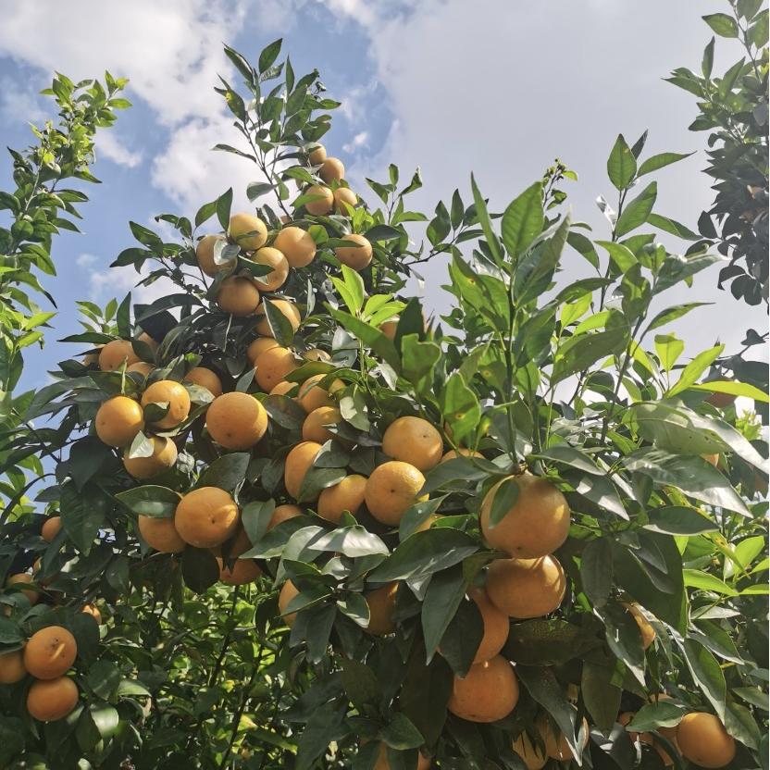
Prompt: How far is the point at <704, 430> from me, looking through this camera? Say it as you would aloud.
Response: ninety-two centimetres

Prompt: Between the green leaf at <523, 220> and the ripe orange at <527, 519>, how far is it? Say it as you would aloud.
Response: twenty-five centimetres

Prompt: Looking at this photo, what's the depth of the point at <659, 596>? Say it as you would aloud.
Response: ninety-three centimetres

Prompt: In this picture, how far from the camera is the ripe orange at <527, 519>? Say it as you would aloud.
Response: eighty-nine centimetres

Prompt: How far from the camera would you say the green leaf at <523, 220> is? Say it as you would aloud.
Response: eighty-nine centimetres

Prompt: Not the pixel distance, the real one: how far is the point at <353, 536> from the point at <437, 622>? Say it as you would aloud.
Response: fourteen centimetres

